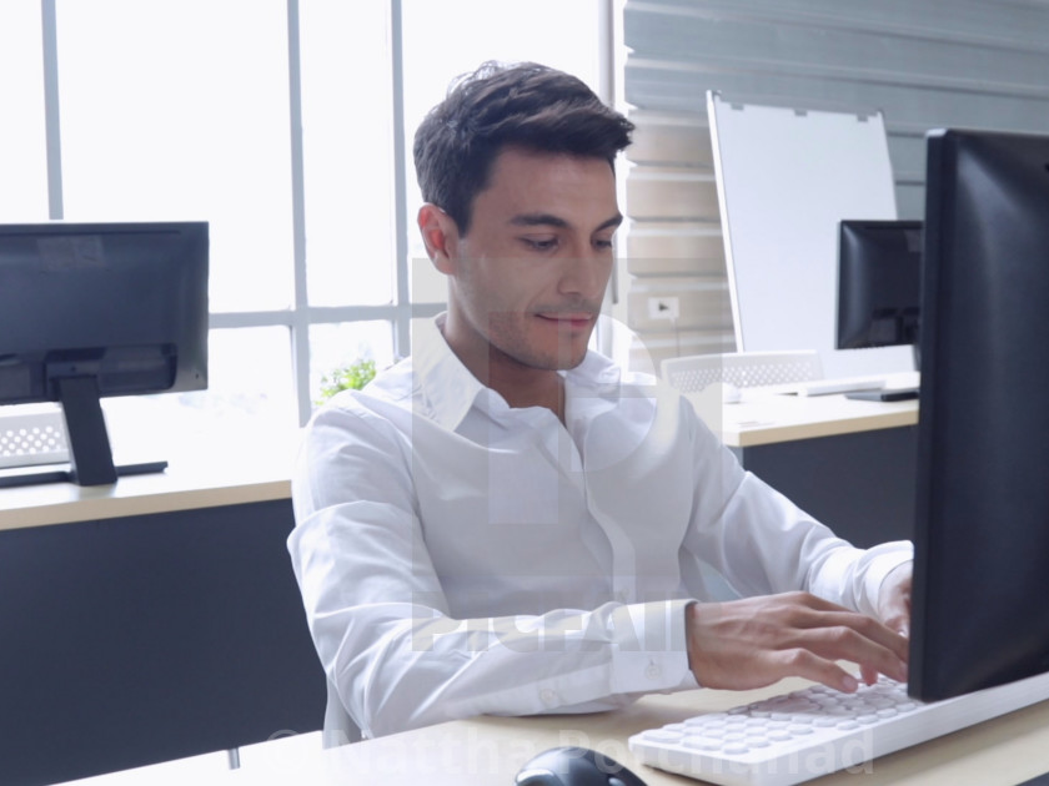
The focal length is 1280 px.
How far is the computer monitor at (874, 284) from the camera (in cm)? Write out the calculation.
Endpoints: (879, 219), (876, 348)
Actual span ≈ 35.0 cm
Span in the image = √((879 - 876)² + (348 - 219)²) = 129 px
Depth = focal length × actual span / span in the image = 1280 × 35.0 / 129 = 347.3 cm
